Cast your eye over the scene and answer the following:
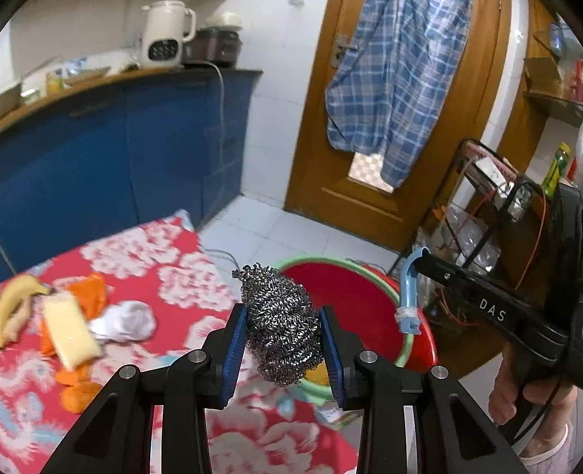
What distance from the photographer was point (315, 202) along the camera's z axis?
4.465 feet

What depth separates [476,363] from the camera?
0.502 meters

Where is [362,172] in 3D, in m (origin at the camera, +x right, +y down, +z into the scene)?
(0.367, -0.337, 1.179)

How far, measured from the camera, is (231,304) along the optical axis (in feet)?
0.963

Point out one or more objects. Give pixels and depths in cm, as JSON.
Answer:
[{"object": "red basin", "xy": [353, 294], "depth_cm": 44.1}]

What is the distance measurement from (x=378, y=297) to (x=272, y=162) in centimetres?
107.9

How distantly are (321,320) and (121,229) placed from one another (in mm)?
792

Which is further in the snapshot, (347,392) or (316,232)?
(316,232)

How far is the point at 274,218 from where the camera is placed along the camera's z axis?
138.3cm

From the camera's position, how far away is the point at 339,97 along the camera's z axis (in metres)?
0.955

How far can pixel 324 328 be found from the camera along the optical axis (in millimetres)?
96

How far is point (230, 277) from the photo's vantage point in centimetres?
100.5

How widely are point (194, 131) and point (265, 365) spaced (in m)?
0.938

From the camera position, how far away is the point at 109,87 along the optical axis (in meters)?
0.389

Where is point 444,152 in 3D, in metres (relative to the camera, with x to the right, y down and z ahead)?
(0.729, -0.408, 0.922)

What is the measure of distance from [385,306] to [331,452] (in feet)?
0.891

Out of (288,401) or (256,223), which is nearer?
(288,401)

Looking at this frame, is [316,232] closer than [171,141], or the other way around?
[171,141]
